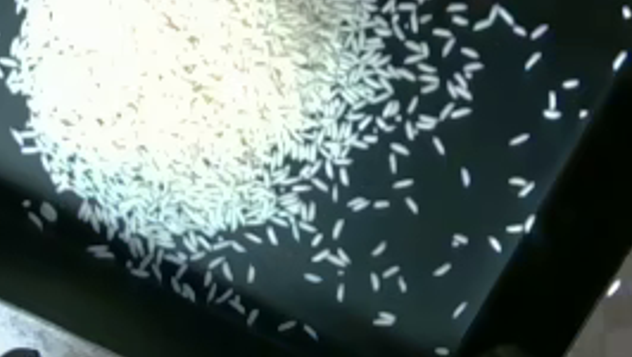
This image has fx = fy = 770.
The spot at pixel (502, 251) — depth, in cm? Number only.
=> 27.8
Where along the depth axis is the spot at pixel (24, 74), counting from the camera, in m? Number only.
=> 0.241
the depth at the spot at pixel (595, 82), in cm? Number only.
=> 26.7
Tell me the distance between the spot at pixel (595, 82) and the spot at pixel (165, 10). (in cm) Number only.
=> 14.6
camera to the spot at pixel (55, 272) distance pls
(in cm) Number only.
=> 24.6
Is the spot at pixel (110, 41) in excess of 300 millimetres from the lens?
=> no
